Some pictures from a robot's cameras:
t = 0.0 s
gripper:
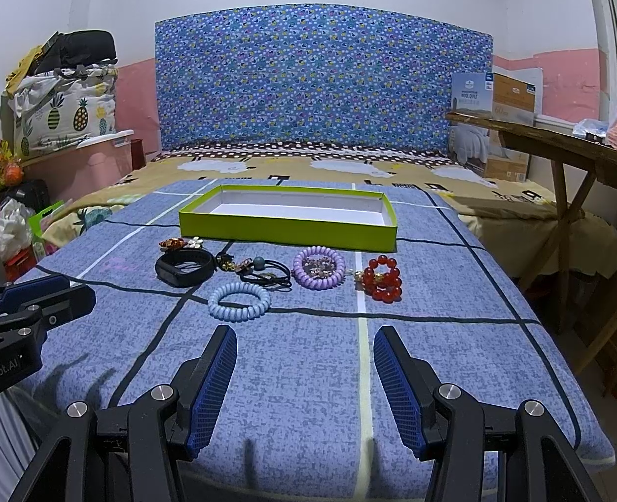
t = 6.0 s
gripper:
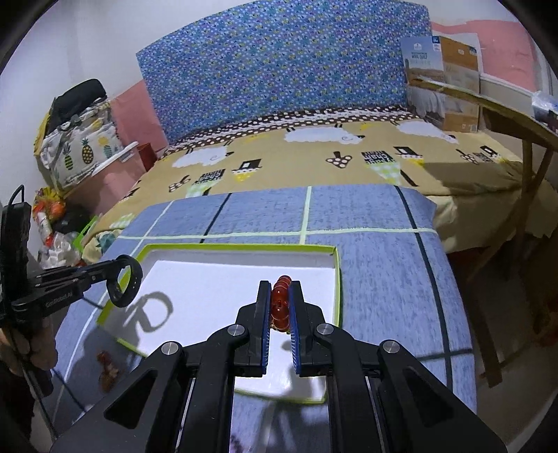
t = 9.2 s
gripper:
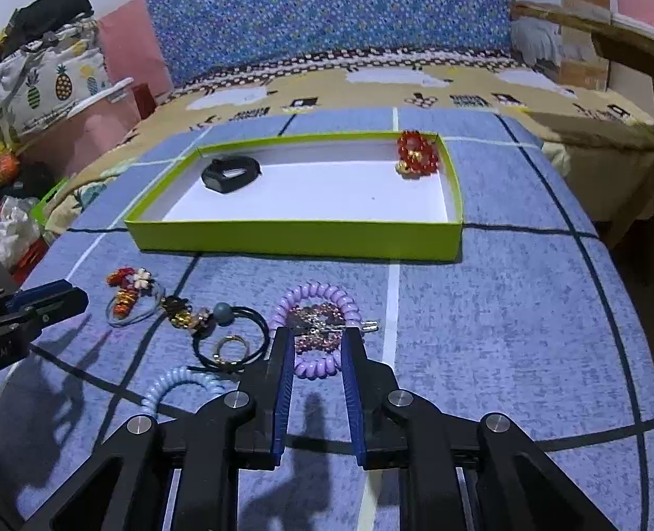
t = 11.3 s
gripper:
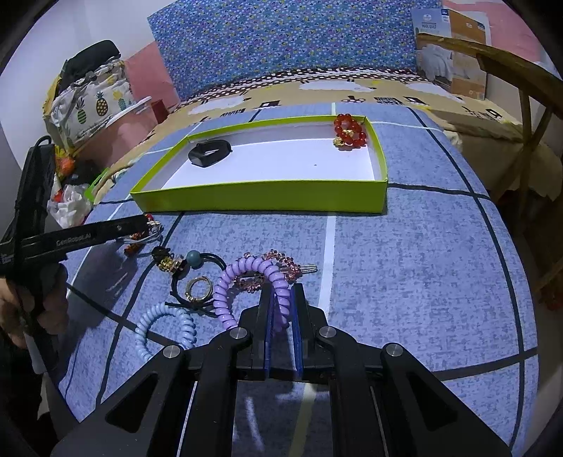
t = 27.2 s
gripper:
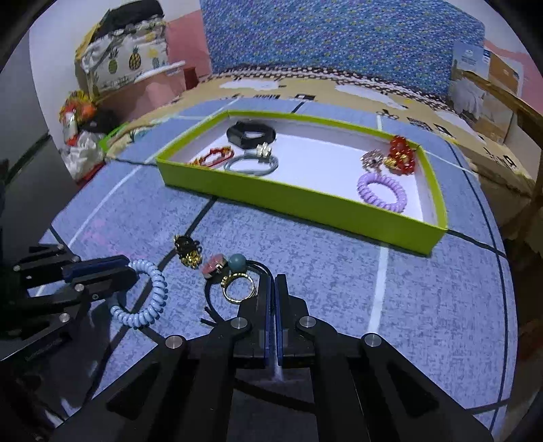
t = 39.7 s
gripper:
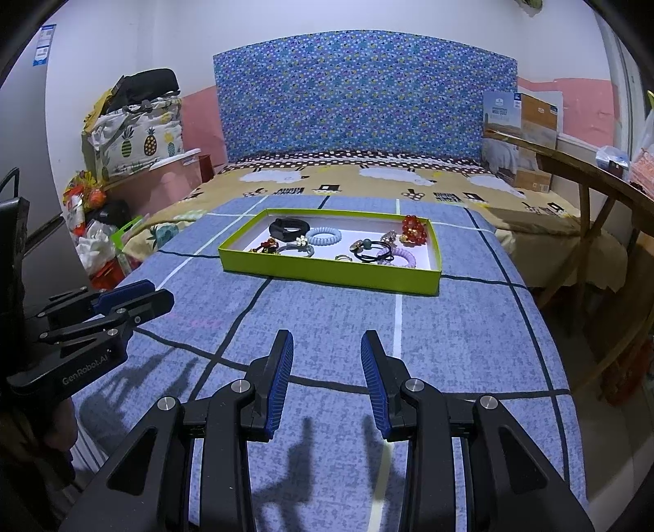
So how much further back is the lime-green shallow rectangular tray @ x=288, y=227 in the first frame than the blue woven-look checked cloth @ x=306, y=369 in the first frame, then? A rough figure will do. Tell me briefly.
The lime-green shallow rectangular tray @ x=288, y=227 in the first frame is 0.17 metres farther back.
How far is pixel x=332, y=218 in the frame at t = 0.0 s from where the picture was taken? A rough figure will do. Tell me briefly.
Pixel x=332, y=218 in the frame at t = 0.0 s sits about 0.45 metres away.
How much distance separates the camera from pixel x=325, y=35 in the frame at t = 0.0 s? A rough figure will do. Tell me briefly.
About 1.33 metres from the camera.
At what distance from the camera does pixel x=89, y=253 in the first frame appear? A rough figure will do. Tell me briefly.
It's roughly 0.33 metres from the lens.
